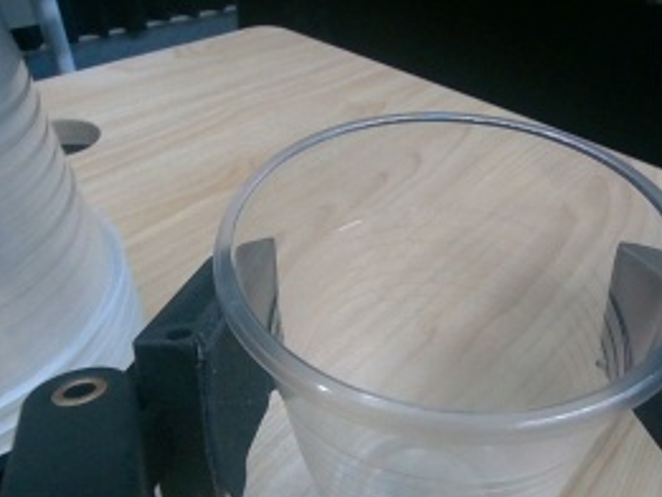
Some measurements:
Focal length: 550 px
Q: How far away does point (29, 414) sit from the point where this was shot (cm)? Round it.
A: 7 centimeters.
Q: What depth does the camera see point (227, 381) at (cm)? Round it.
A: 8 centimeters.
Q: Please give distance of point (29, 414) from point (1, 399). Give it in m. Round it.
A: 0.03 meters.
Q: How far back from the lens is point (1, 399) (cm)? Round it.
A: 9 centimeters.
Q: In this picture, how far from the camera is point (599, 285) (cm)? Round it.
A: 10 centimeters.
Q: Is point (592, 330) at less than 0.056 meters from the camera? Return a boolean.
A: False
